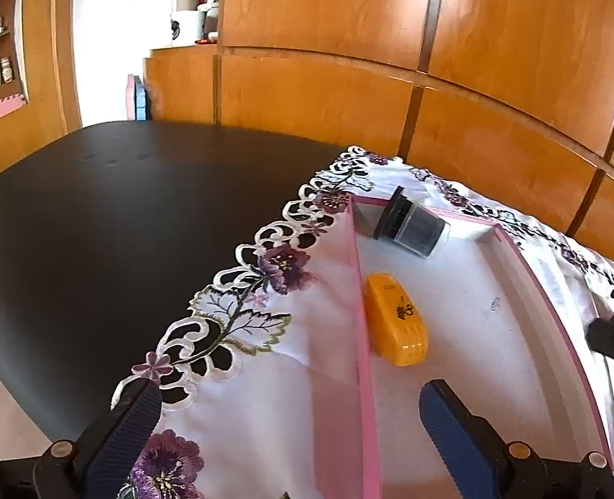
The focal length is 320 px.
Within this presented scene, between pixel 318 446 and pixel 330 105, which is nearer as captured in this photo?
pixel 318 446

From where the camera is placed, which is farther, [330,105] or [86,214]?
[330,105]

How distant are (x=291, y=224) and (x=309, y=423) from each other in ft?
0.687

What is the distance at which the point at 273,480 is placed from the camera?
0.137 m

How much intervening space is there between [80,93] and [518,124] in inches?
75.87

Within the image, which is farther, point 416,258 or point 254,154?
point 254,154

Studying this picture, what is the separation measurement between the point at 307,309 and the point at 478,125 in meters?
0.464

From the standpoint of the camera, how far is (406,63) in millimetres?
464

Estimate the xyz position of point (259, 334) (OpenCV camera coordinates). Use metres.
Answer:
(-0.033, 0.059, 0.217)

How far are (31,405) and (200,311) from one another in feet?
0.526

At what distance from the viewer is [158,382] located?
17.5 cm

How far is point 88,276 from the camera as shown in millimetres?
248

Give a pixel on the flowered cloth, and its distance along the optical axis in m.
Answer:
[240,393], 0.178 m

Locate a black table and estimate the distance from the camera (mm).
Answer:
[109,226], 312 mm

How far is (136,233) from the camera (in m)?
0.303

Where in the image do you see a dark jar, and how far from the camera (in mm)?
[412,230], 283 mm

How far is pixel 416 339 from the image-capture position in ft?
0.624

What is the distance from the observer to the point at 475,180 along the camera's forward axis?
531 millimetres

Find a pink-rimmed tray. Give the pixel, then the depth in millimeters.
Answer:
(543, 302), 241 millimeters

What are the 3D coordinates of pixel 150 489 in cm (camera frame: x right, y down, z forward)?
(-8.5, 12.9, 12.4)

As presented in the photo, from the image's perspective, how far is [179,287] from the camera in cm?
24.7
